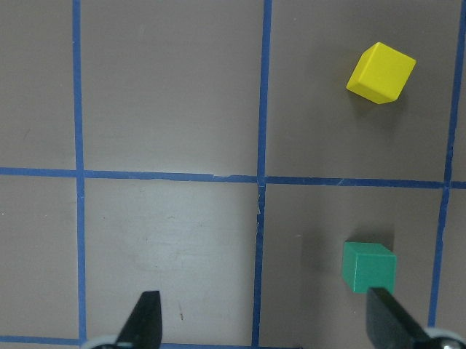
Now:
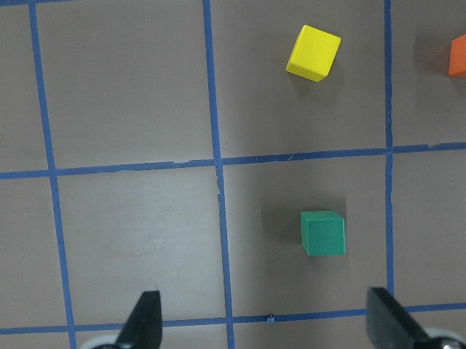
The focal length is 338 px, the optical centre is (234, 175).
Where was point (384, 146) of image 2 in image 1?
[441, 180]
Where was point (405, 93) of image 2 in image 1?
out of view
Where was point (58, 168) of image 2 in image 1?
[87, 169]
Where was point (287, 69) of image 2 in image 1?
[348, 87]
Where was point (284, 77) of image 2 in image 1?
[343, 95]
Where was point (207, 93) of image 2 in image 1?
[258, 104]
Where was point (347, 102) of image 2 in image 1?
[408, 129]
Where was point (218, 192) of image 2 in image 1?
[258, 212]
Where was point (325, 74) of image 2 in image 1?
[394, 97]
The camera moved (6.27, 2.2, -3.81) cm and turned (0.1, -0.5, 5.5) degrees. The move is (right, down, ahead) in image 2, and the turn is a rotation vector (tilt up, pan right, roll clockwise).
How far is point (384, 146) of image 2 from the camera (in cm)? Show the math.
In image 1: (441, 180)
Lens distortion: small
Corrected for the turn = (441, 180) rotated by (-0.1, 0.5, -5.5) degrees = (445, 161)
Shift in x = 445 - 384 = 61 px
Pixels from centre = 445 - 234 = 211 px
Depth = (focal length * move right - pixels from centre * move ahead) / shift = (338 * 6.27 - 211 * (-3.81)) / 61 = (2119.26 - (-803.91)) / 61 = 2923.17 / 61 = 47.9 cm
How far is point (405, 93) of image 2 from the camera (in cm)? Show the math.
In image 1: out of view, so can't triangulate
Depth ~ 46.7 cm
